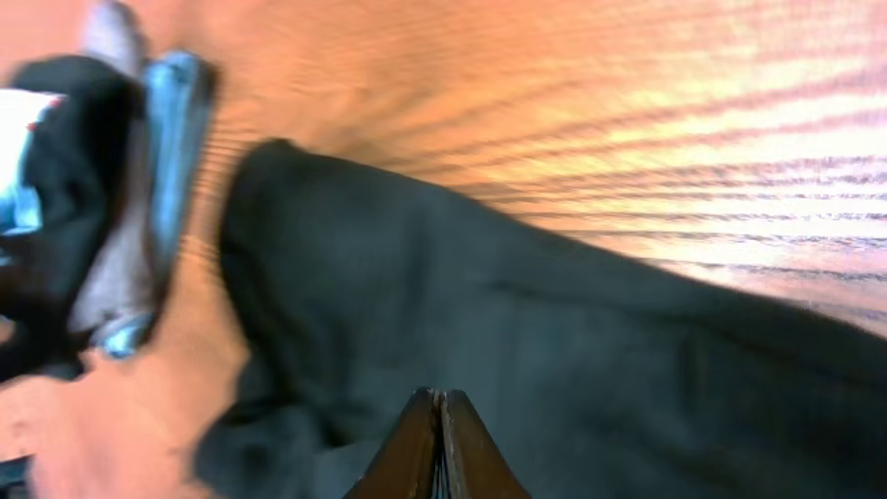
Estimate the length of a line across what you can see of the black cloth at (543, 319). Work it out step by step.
True span ≈ 24.0 cm
Endpoints: (240, 319), (830, 319)
Span in pixels = 830 - 240 = 590 px
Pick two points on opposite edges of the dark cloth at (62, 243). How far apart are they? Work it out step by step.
True span ≈ 27.0 cm
Endpoints: (54, 371), (76, 57)
Span in pixels = √((76 - 54)² + (371 - 57)²) = 315 px
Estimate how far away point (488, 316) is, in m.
0.17
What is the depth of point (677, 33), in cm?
15.4
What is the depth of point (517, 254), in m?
0.17
